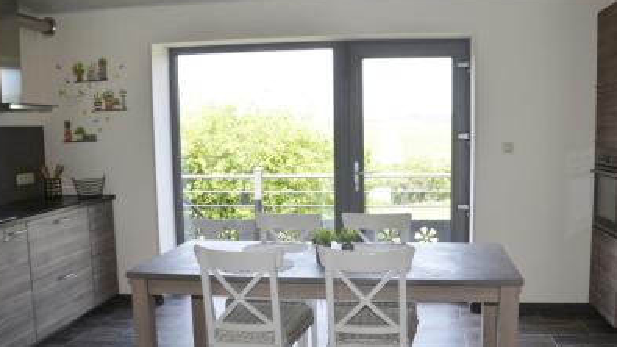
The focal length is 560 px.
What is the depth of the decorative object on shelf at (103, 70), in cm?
465.2
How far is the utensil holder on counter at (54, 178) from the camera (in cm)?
466.4
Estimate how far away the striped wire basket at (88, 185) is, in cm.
466.4
